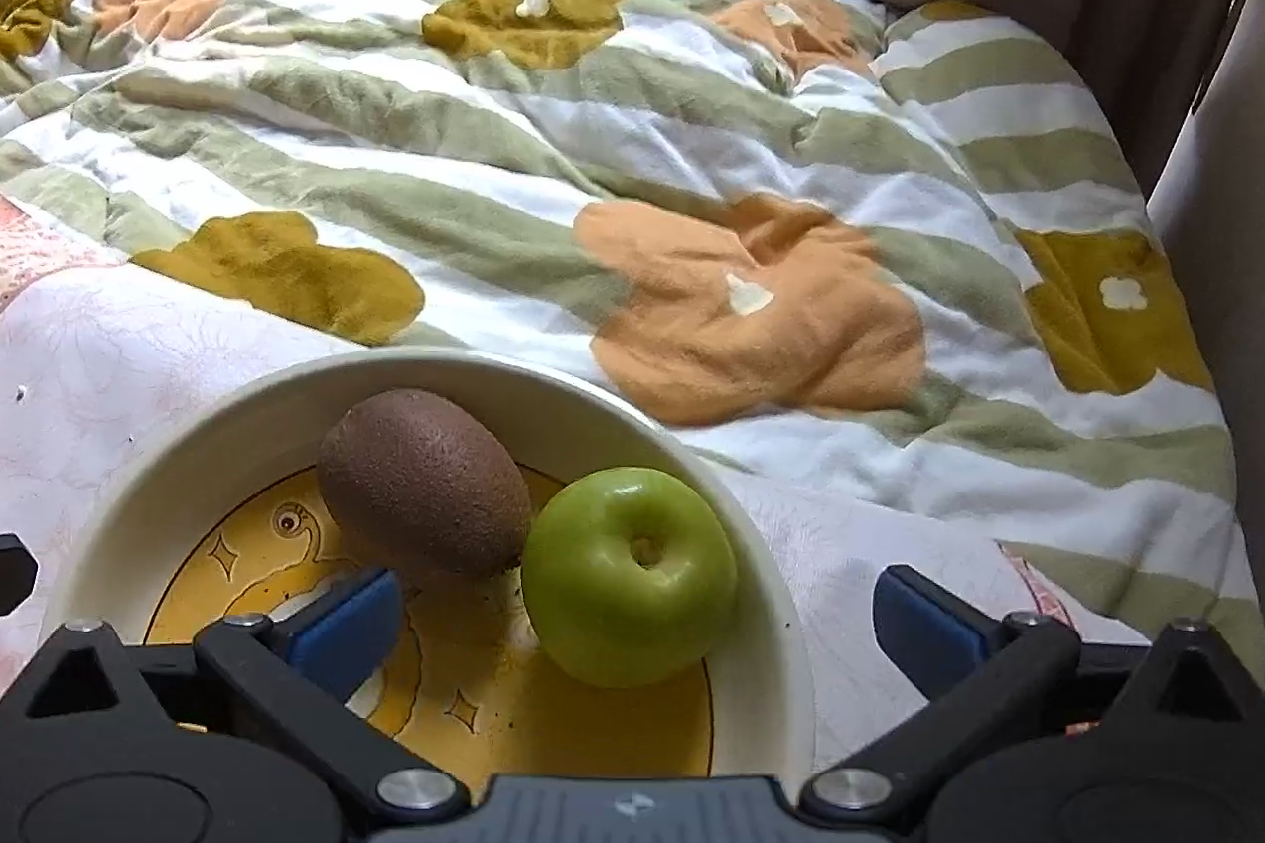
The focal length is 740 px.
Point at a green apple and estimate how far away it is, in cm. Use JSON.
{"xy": [629, 566], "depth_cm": 16.0}
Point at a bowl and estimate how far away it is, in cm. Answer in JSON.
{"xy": [214, 525], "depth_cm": 19.9}
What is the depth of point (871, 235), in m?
0.588
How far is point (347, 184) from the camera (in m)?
0.599
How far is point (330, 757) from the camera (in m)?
0.061
